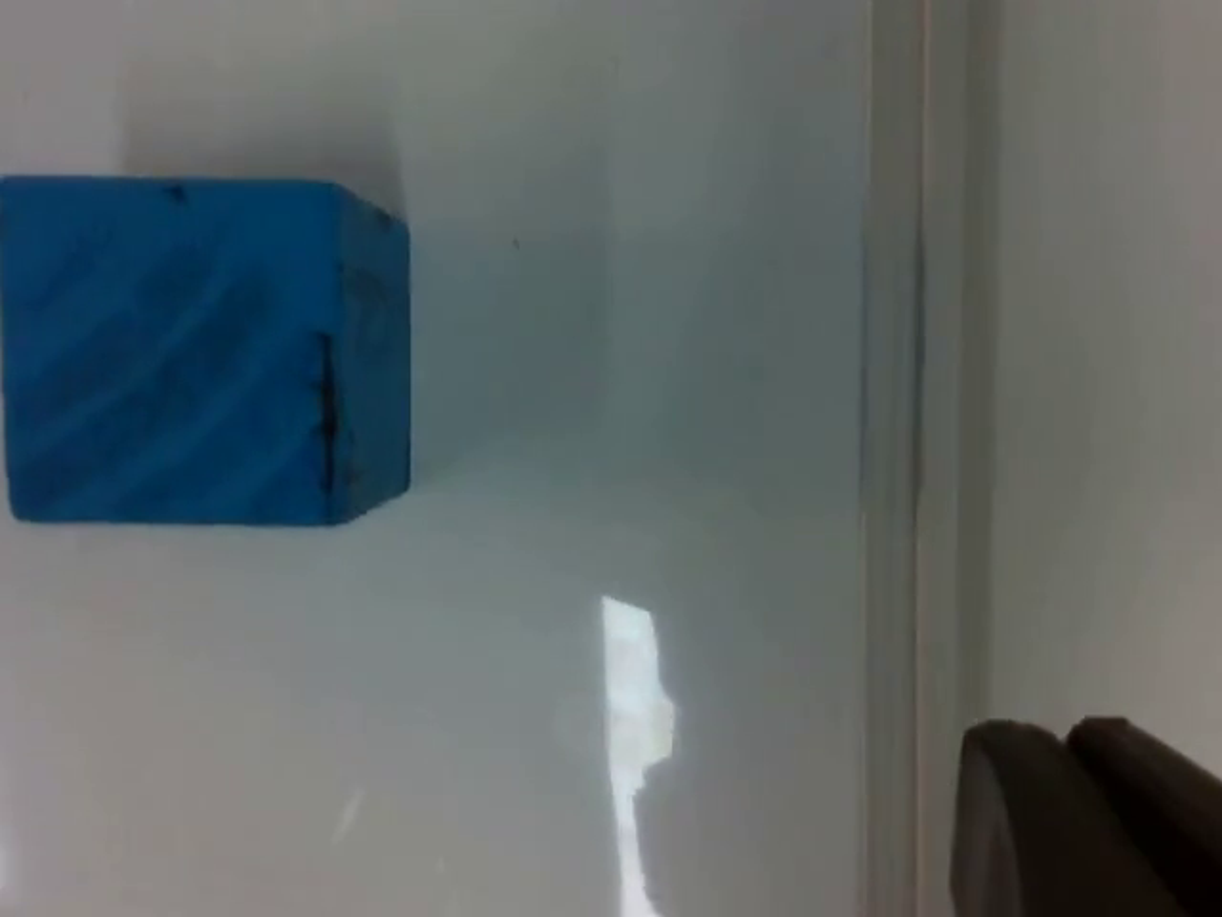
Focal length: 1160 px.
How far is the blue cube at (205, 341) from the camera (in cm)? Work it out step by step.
Physical span ≈ 4.9 cm
Edges: (205, 178), (205, 524)
Span in pixels = 524 - 178 = 346 px
Distance from the camera = focal length * physical span / span in pixels = 1160 * 4.9 / 346 = 16.4 cm
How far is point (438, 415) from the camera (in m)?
0.216
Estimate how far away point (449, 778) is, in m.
0.221
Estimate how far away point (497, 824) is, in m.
0.221
